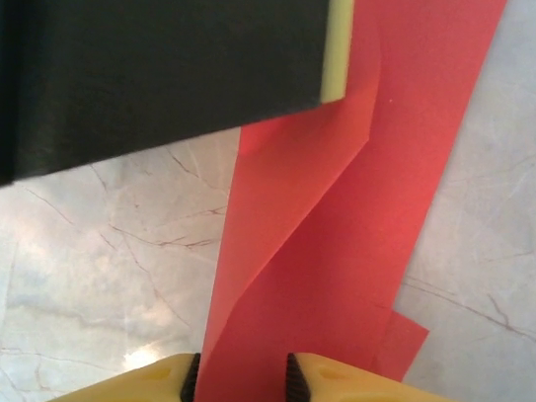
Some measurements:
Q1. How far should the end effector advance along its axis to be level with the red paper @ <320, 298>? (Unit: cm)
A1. 1.2 centimeters.

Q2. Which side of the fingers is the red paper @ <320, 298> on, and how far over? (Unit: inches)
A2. Right 0.8 inches.

